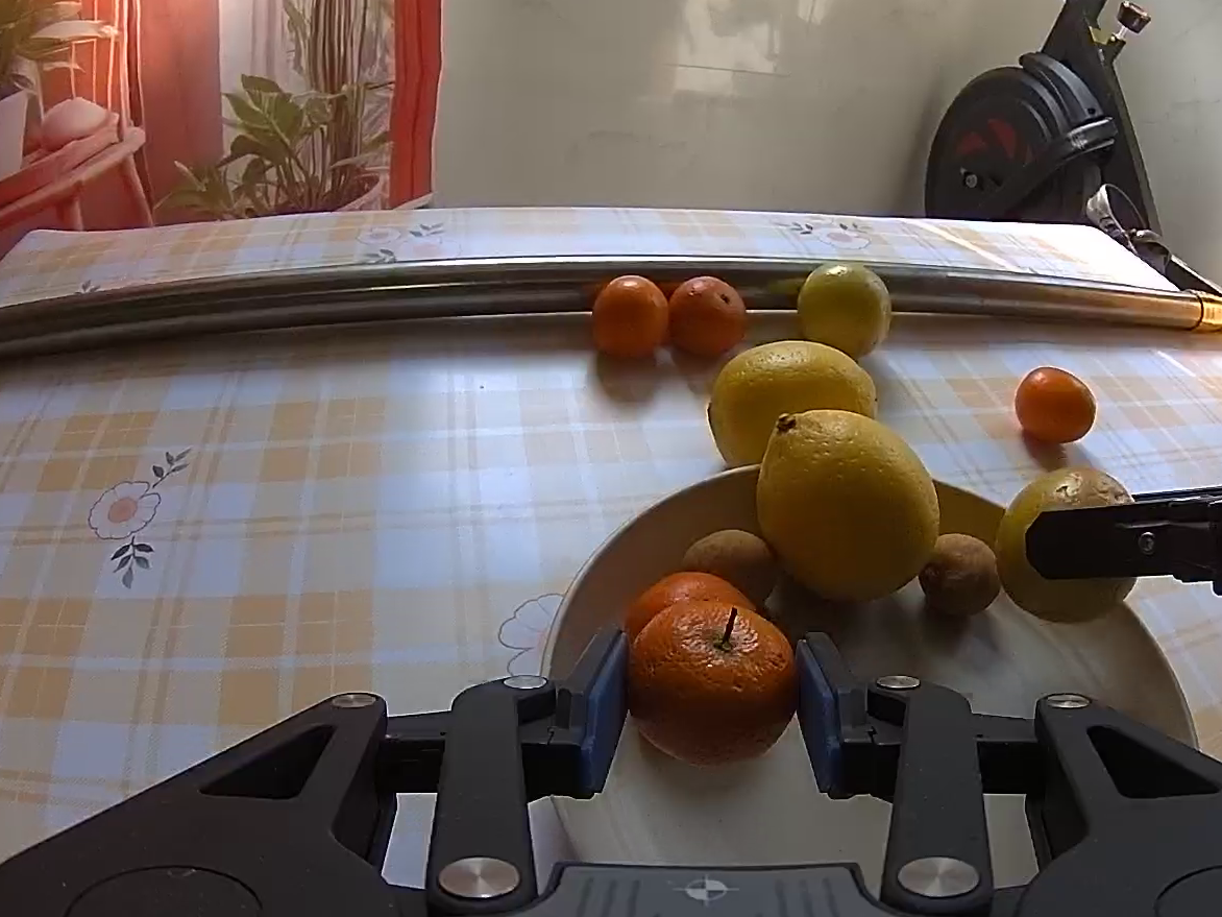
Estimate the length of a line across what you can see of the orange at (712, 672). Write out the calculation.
Actual size: about 3.0 cm
Endpoints: (712, 601), (712, 764)
Size in pixels = 764 - 601 = 163 px
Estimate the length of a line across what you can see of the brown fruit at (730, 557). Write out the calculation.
Actual size: about 2.8 cm
Endpoints: (696, 540), (778, 581)
Size in pixels = sqrt((778 - 696)^2 + (581 - 540)^2) = 92 px
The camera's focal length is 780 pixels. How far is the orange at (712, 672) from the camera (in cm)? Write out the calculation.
Distance from the camera = focal length * actual size / size in pixels = 780 * 3.0 / 163 = 14.4 cm
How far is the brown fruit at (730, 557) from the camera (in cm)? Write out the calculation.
Distance from the camera = focal length * actual size / size in pixels = 780 * 2.8 / 92 = 23.7 cm
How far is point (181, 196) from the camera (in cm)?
75.6
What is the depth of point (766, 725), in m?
0.134
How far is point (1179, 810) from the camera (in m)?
0.063
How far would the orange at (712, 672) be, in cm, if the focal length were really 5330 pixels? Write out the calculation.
Distance from the camera = focal length * actual size / size in pixels = 5330 * 3.0 / 163 = 98.1 cm
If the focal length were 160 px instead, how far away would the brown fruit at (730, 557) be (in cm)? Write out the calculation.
Distance from the camera = focal length * actual size / size in pixels = 160 * 2.8 / 92 = 4.9 cm
